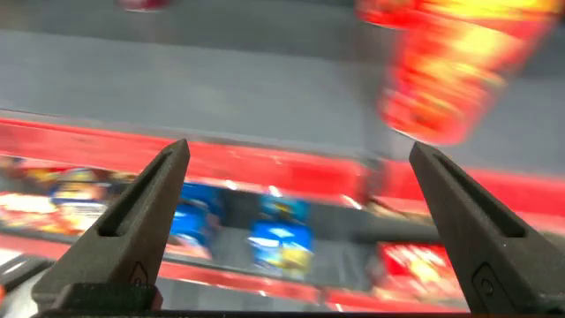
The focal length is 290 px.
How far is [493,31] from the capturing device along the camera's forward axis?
0.657 feet

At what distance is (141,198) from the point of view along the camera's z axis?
0.089 meters

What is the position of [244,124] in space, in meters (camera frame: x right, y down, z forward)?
(-0.036, -0.034, 0.274)

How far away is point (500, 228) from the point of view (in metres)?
0.080

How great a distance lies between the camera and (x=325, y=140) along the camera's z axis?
0.857ft

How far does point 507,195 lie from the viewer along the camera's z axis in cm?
24.7

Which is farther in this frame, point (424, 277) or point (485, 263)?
point (424, 277)

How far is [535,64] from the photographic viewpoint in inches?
13.14

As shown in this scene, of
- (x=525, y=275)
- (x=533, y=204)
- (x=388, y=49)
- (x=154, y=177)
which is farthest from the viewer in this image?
(x=388, y=49)

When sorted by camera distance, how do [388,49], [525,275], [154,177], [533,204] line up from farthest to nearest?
[388,49], [533,204], [154,177], [525,275]

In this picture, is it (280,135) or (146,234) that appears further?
(280,135)

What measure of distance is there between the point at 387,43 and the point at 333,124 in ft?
0.523

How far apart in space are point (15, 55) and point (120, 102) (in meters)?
0.180

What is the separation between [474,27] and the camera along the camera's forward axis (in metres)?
0.201

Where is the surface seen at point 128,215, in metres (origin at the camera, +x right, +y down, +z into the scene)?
(-0.045, 0.016, 0.083)

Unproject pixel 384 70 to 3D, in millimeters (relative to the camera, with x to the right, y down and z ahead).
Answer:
(115, -102, 322)

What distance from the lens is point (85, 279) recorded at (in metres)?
0.062

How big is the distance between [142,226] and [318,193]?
0.205m

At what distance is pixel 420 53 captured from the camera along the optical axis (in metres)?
0.220

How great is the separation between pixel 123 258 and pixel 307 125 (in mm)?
220

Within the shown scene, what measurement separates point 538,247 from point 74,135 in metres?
0.342

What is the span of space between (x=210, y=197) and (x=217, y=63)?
310 mm

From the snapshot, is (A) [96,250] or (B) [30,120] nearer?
(A) [96,250]
